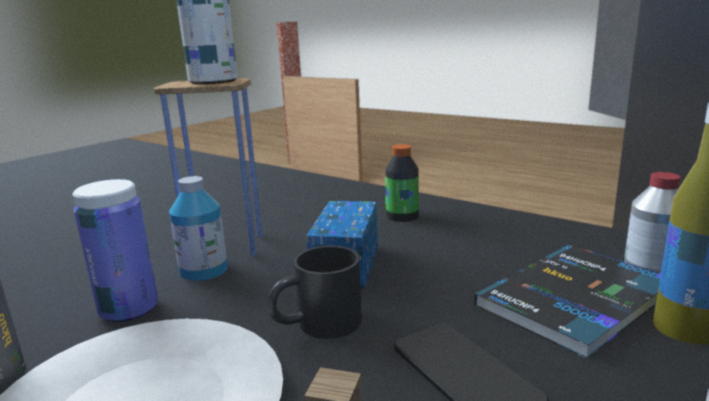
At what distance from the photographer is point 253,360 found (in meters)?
0.50

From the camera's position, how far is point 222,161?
1.30 metres

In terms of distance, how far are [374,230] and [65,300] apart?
404 millimetres

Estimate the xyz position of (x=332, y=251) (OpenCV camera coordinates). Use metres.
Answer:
(-0.025, 0.058, 0.589)

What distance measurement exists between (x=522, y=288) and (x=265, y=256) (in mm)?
357

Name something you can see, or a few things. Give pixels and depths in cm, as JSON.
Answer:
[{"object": "jar", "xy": [115, 249], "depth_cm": 56.6}, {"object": "bottle", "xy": [197, 232], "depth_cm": 66.8}, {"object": "book", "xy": [573, 298], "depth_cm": 57.5}]

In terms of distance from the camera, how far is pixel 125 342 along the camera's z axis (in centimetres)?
53.7

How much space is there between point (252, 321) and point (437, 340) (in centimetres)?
20.8

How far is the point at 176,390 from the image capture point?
0.47 m

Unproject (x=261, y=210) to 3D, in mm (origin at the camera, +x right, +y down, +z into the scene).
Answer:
(-168, 19, 938)

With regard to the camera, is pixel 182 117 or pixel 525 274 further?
pixel 182 117

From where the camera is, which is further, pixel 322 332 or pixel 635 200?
pixel 635 200

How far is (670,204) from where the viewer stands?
0.61 m

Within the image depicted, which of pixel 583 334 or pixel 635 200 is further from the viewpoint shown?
pixel 635 200

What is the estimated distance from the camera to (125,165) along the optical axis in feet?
4.26

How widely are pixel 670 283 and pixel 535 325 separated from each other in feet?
0.45

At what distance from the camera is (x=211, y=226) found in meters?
0.68

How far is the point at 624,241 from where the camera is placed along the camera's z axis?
2.459ft
